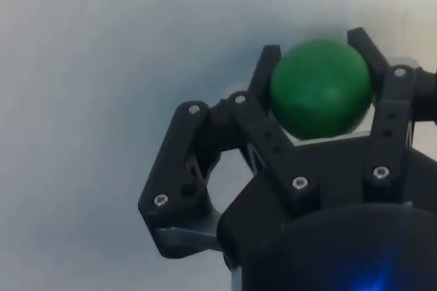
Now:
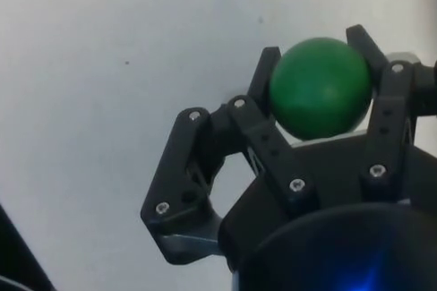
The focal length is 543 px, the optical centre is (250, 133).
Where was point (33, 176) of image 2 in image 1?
[33, 250]
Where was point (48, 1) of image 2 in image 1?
[97, 39]
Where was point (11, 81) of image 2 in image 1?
[22, 137]
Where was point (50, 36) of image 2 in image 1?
[91, 84]
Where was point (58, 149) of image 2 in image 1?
[74, 221]
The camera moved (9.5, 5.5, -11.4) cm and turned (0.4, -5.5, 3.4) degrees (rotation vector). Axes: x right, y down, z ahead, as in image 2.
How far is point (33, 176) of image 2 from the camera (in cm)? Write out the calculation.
In image 1: (33, 250)
Lens distortion: small
With the camera's turn undone = (33, 250) rotated by (-0.4, 5.5, -3.4) degrees = (98, 261)
Disparity in y = 261 - 176 = 85 px
Pixels from centre = 261 - 133 = 128 px
Depth = (focal length * move down - pixels from centre * move ahead) / disparity = (543 * 5.5 - 128 * (-11.4)) / 85 = (2986.5 - (-1459.2)) / 85 = 4445.7 / 85 = 52.3 cm
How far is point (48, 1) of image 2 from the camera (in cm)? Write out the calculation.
In image 1: (97, 39)
Lens distortion: small
With the camera's turn undone = (97, 39) rotated by (-0.4, 5.5, -3.4) degrees = (147, 52)
Disparity in x = 147 - 48 = 99 px
Pixels from centre = 147 - 250 = -103 px
Depth = (focal length * move right - pixels from centre * move ahead) / disparity = (543 * 9.5 - (-103) * (-11.4)) / 99 = (5158.5 - 1174.2) / 99 = 3984.3 / 99 = 40.2 cm
